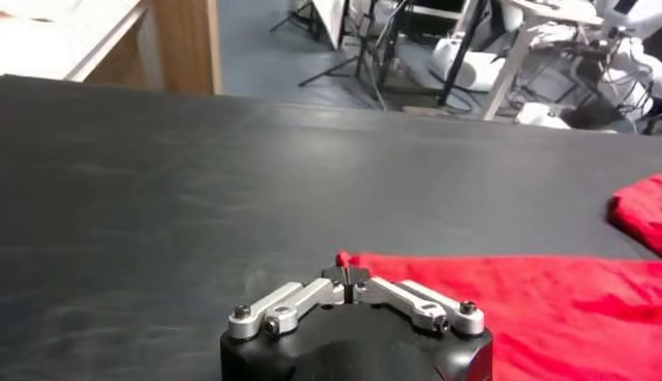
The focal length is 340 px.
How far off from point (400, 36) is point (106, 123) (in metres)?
3.578

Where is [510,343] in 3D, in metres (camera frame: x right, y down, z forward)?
(0.106, 0.090, 0.200)

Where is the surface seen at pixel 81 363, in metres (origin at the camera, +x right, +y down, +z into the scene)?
(-0.117, 0.080, 0.158)

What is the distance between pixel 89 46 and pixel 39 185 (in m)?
0.298

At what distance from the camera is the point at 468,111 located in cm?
238.9

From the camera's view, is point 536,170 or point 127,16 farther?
point 127,16

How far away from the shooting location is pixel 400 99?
229.2 cm

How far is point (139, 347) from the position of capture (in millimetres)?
167

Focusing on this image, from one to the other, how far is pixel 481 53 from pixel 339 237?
278.1cm

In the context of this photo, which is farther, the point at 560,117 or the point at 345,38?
the point at 345,38

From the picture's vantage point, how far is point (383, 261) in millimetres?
234

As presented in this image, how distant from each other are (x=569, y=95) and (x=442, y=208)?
237.1 centimetres

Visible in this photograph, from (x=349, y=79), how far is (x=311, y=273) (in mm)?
2368

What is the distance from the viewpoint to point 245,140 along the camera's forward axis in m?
0.310

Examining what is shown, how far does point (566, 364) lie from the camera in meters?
0.195

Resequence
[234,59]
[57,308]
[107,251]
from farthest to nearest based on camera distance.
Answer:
1. [234,59]
2. [107,251]
3. [57,308]

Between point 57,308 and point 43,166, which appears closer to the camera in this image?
point 57,308

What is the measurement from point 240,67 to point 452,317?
2399 millimetres

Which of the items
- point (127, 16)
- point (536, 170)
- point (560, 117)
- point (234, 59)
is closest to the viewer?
point (536, 170)

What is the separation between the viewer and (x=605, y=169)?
0.396m

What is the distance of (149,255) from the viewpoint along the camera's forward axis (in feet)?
0.676

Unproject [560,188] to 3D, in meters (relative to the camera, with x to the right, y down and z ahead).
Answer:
(0.234, -0.003, 0.346)

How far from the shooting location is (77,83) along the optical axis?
1.074 feet
